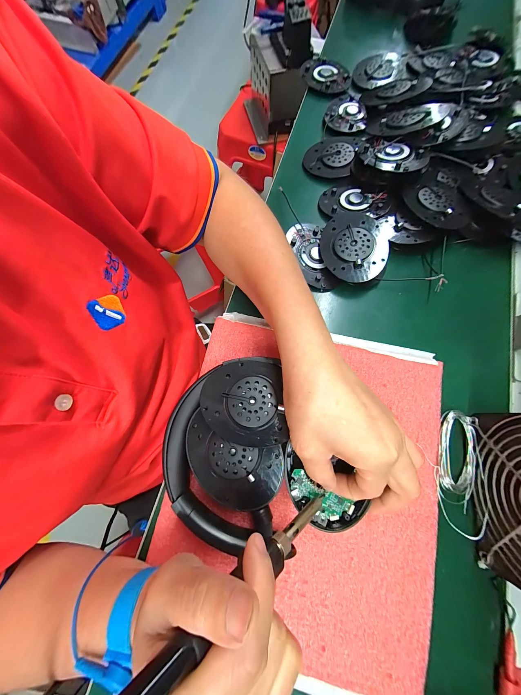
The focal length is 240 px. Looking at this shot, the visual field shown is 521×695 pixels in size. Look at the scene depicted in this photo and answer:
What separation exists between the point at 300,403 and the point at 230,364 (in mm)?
82

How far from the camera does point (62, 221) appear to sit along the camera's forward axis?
0.488 feet

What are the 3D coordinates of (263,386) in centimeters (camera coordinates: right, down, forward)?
(0.3, 3.3, 20.3)

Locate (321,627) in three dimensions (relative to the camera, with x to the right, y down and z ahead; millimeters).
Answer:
(48, 217, 184)

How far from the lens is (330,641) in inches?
7.15

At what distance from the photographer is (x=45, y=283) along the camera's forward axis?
14.6 cm

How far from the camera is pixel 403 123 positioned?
0.283 m

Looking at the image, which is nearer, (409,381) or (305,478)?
(305,478)

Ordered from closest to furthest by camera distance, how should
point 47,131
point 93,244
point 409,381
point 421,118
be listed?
1. point 47,131
2. point 93,244
3. point 409,381
4. point 421,118

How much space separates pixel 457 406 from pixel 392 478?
0.126 metres

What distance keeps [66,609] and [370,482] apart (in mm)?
230

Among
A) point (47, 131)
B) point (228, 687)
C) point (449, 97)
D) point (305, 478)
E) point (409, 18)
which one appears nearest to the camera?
point (228, 687)

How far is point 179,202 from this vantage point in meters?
0.195

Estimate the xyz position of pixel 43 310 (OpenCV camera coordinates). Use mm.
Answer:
(-135, -23, 148)

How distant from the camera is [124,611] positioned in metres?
0.148

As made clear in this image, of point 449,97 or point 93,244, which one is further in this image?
point 449,97

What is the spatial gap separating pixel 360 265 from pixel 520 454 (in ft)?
0.663

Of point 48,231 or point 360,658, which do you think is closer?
point 48,231

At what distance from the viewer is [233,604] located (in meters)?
0.097

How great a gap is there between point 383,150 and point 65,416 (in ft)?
1.369

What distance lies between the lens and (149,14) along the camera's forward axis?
1.555 metres

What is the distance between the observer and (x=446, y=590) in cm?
19.6

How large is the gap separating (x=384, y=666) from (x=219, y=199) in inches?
15.60
